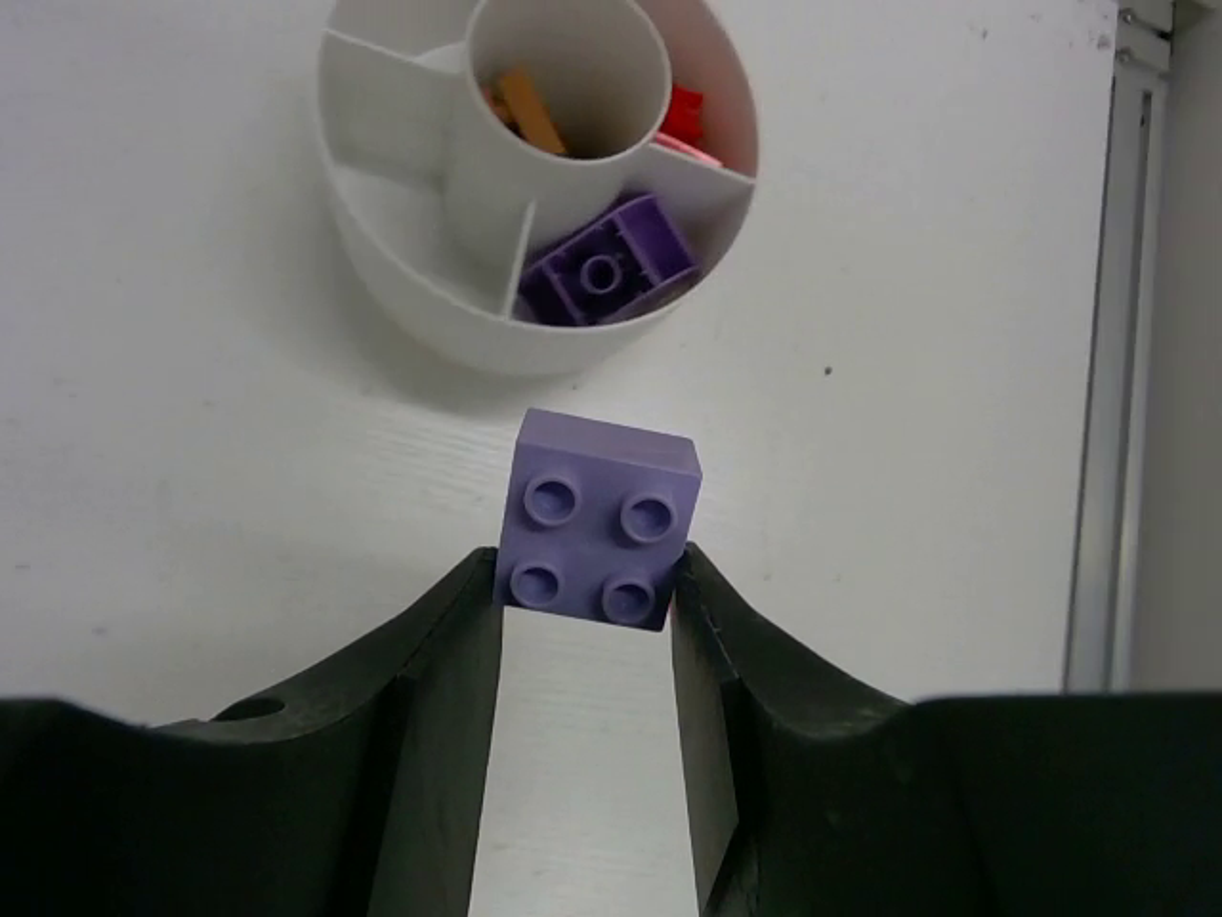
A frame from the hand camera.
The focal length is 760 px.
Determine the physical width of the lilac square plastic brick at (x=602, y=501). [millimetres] Just about 31 mm.
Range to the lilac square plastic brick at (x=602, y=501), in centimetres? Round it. The depth is 12 cm.
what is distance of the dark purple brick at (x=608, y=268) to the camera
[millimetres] Approximately 270 mm.
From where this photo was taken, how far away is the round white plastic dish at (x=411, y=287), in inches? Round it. Somewhere near 9 in.
